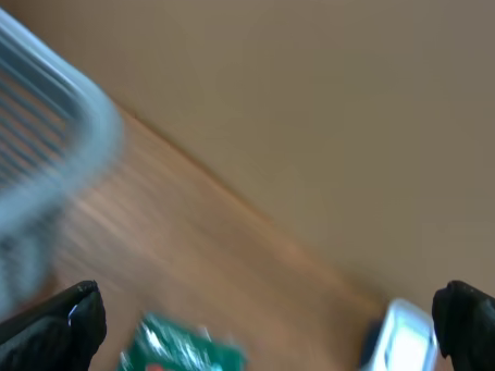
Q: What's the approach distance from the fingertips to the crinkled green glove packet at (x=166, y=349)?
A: Still 23.3 centimetres.
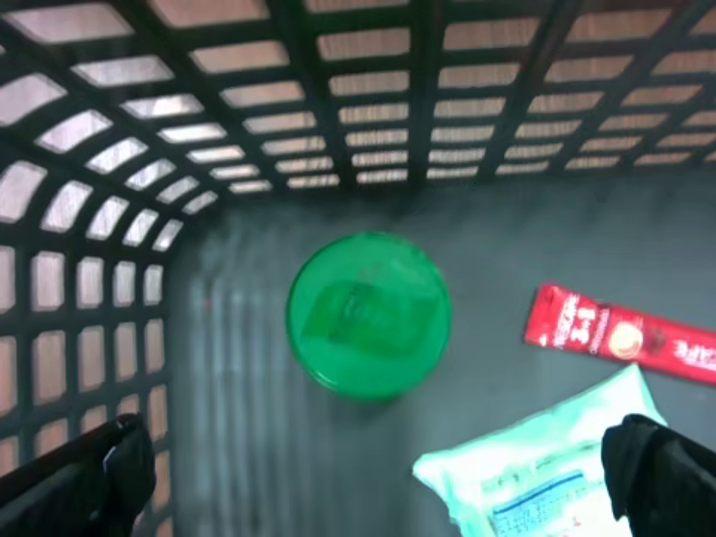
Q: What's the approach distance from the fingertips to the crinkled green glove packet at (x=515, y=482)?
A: Still 9.8 centimetres.
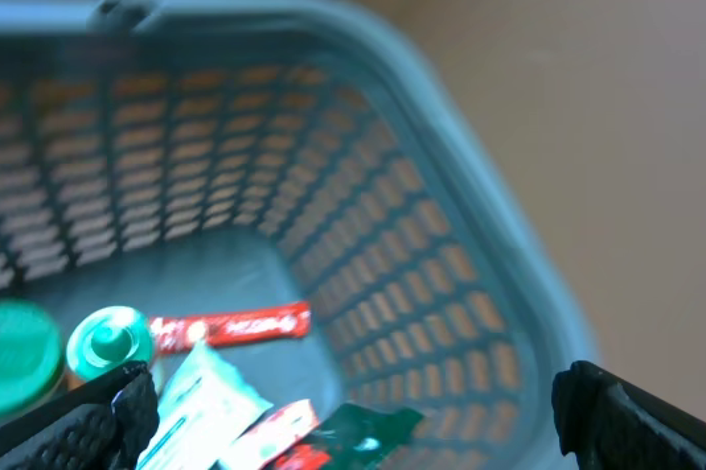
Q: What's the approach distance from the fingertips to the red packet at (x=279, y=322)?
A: Still 26.1 centimetres.
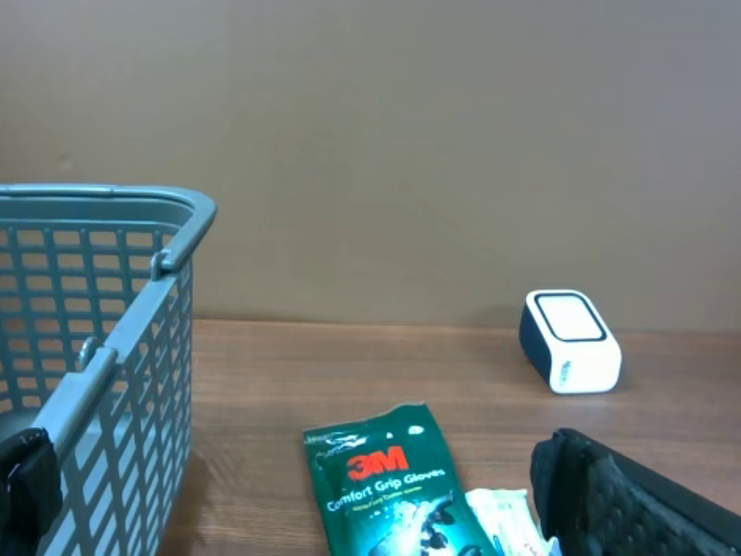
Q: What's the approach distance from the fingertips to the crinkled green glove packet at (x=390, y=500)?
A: Still 24.3 centimetres.
